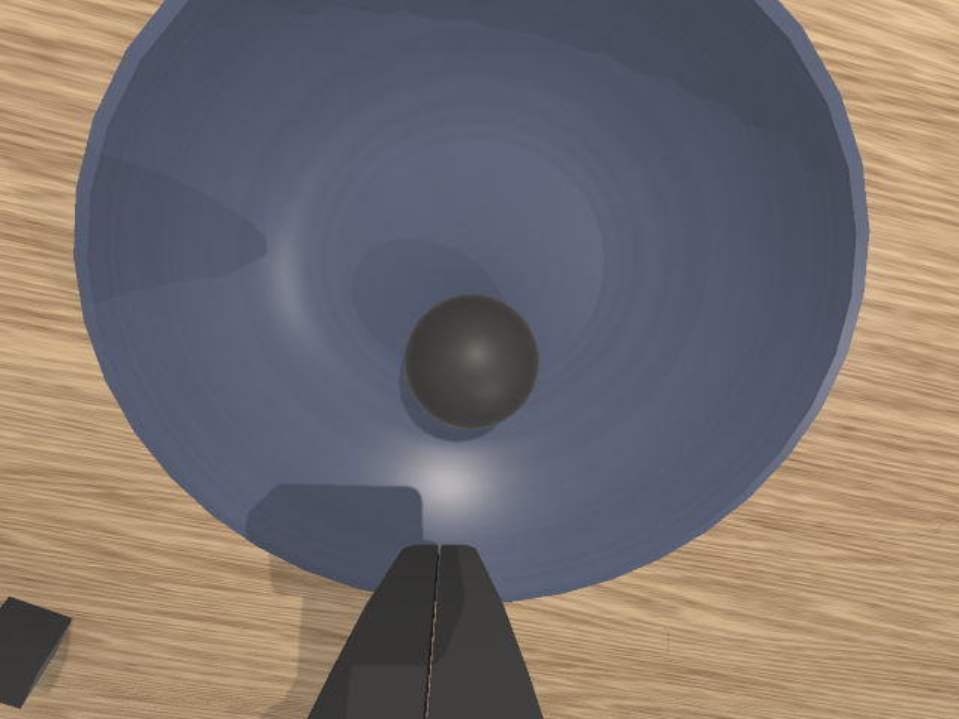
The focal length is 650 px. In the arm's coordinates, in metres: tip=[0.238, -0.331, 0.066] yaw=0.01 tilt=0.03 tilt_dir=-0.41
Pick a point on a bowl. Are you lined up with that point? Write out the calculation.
Bowl: pixel (433, 184)
Going straight down, the gripper lands at: (446, 415)
Gap right in the picture ≈ -0.002 m
Gap up in the picture ≈ 0.055 m
Picture right, in the arm's axes = (cos(yaw), sin(yaw)) = (cos(0.01), sin(0.01)) = (1.000, 0.010)
Picture up, in the arm's axes = (-sin(yaw), cos(yaw)) = (-0.010, 1.000)
Move = gap right · picture right + gap up · picture up = -0.002 · (1.000, 0.010) + 0.055 · (-0.010, 1.000) = (-0.003, 0.055) m
New position = tip + move = (0.238, -0.331) + (-0.003, 0.055) = (0.235, -0.276) m
Length of the move = √((-0.003)² + 0.055²) = 0.055 m
Lined up (within 0.02 m)? 0.055 ≥ 0.02, so no
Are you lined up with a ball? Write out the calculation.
Ball: pixel (471, 361)
Going straight down, the gripper lands at: (446, 415)
Gap right in the picture ≈ 0.007 m
Gap up in the picture ≈ 0.017 m
Picture right, in the arm's axes = (cos(yaw), sin(yaw)) = (cos(0.01), sin(0.01)) = (1.000, 0.010)
Picture up, in the arm's axes = (-sin(yaw), cos(yaw)) = (-0.010, 1.000)
Move = gap right · picture right + gap up · picture up = 0.007 · (1.000, 0.010) + 0.017 · (-0.010, 1.000) = (0.007, 0.017) m
New position = tip + move = (0.238, -0.331) + (0.007, 0.017) = (0.245, -0.314) m
Length of the move = √(0.007² + 0.017²) = 0.018 m
Lined up (within 0.02 m)? 0.018 < 0.02, so yes
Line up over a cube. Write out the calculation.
Cube: pixel (26, 647)
Going straight down, the gripper lands at: (446, 415)
Gap right in the picture ≈ -0.172 m
Gap up in the picture ≈ -0.122 m
Picture right, in the arm's axes = (cos(yaw), sin(yaw)) = (cos(0.01), sin(0.01)) = (1.000, 0.010)
Picture up, in the arm's axes = (-sin(yaw), cos(yaw)) = (-0.010, 1.000)
Move = gap right · picture right + gap up · picture up = -0.172 · (1.000, 0.010) + (-0.122) · (-0.010, 1.000) = (-0.171, -0.124) m
New position = tip + move = (0.238, -0.331) + (-0.171, -0.124) = (0.067, -0.455) m
Length of the move = √((-0.171)² + (-0.124)²) = 0.211 m
Lined up before moving (within 0.02 m)? 0.211 ≥ 0.02, so no
